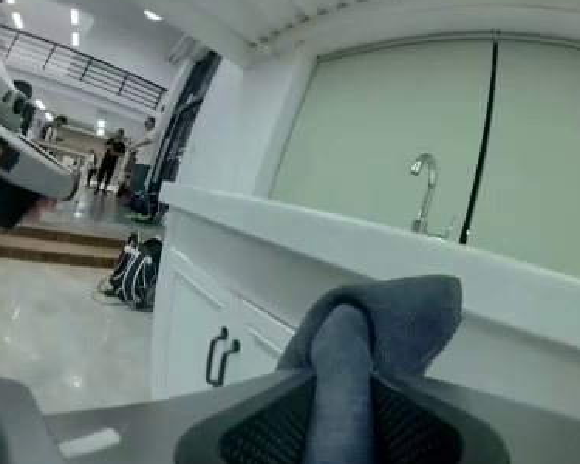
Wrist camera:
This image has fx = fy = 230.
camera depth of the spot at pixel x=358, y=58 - 1861 mm
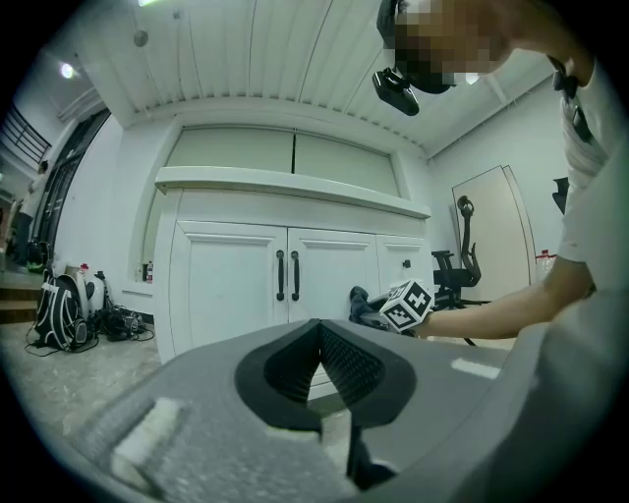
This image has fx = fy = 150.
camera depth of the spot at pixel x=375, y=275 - 444 mm
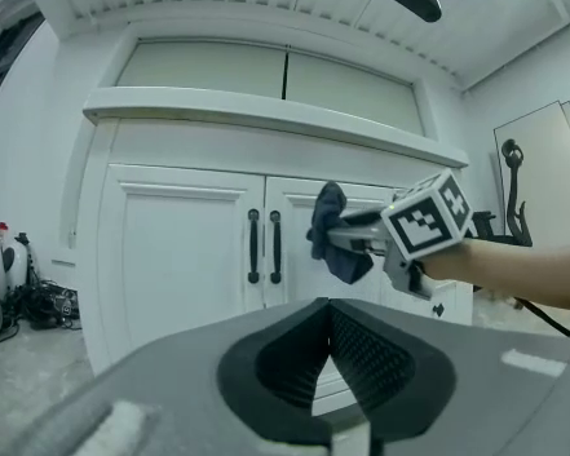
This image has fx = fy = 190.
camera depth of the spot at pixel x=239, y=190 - 329 mm
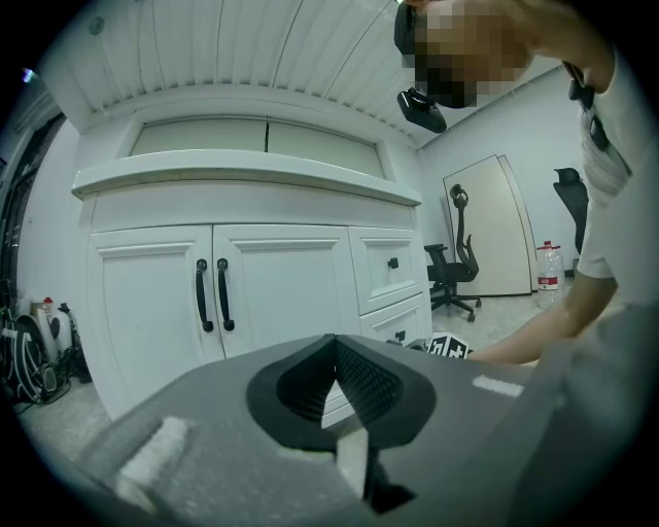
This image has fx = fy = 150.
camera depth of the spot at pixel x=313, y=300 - 307 mm
